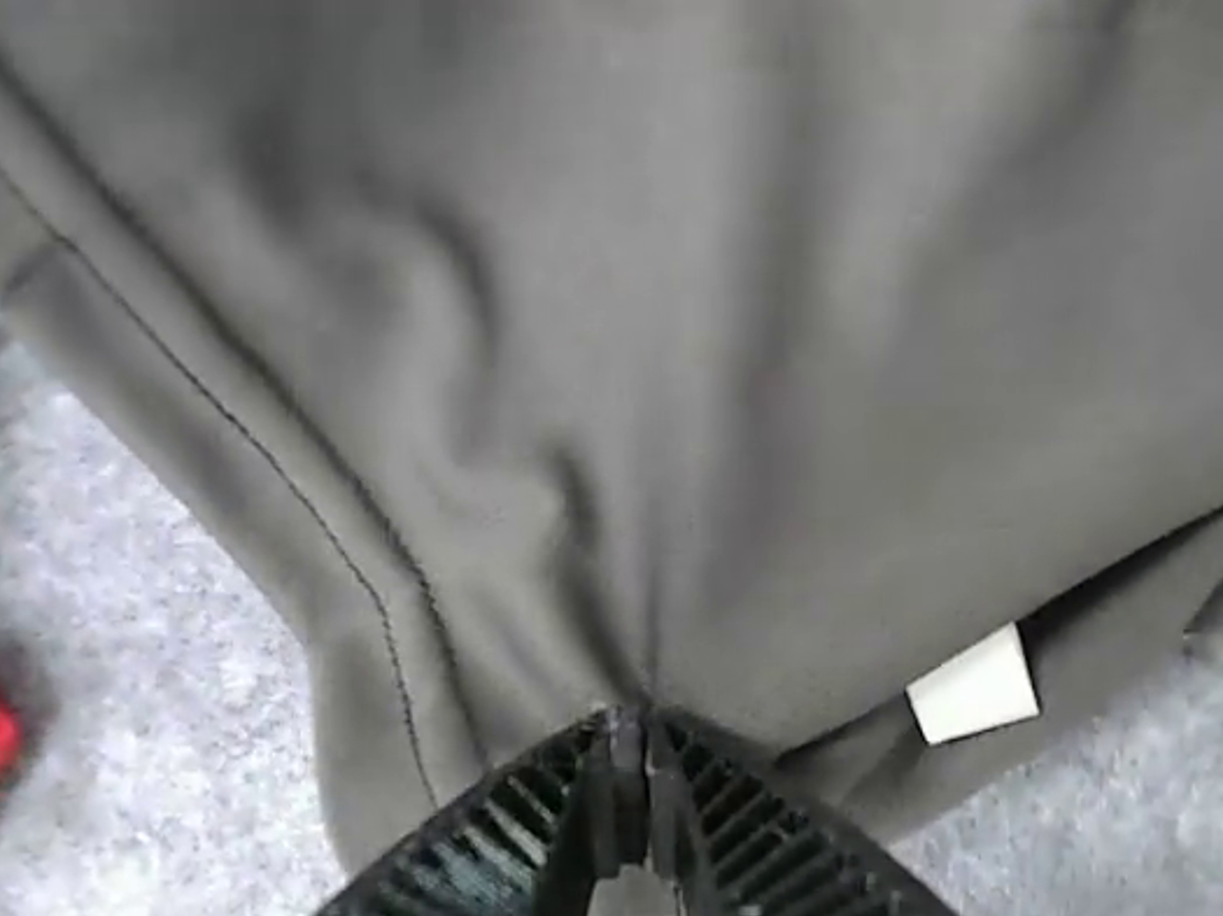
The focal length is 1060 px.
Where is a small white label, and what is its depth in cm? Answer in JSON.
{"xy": [974, 686], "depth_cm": 13.3}
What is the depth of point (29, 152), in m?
0.14
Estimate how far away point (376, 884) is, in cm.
9.4
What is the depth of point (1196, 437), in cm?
12.6
